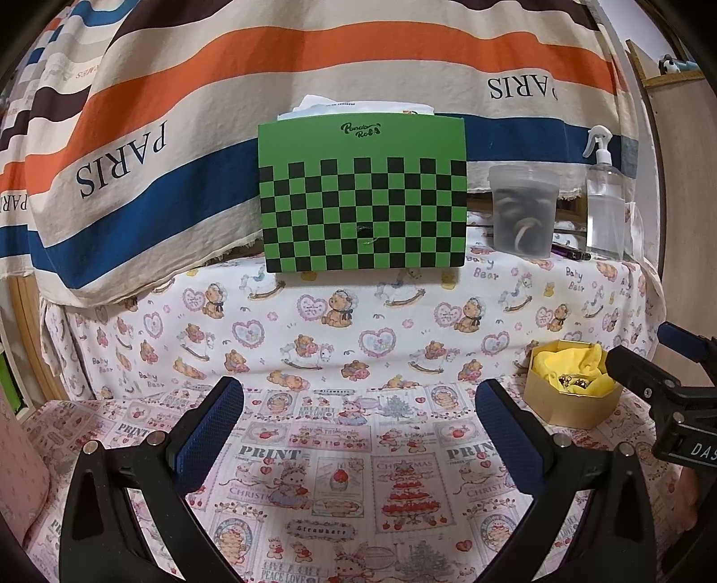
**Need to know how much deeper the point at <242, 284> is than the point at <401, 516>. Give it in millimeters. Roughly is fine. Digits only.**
113

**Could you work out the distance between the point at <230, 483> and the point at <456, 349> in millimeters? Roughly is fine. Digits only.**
249

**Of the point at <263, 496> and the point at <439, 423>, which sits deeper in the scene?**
point at <439, 423>

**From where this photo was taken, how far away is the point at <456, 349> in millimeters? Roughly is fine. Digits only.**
274

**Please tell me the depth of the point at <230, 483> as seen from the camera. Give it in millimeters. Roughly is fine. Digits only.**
161

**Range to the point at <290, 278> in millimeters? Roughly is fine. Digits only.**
253

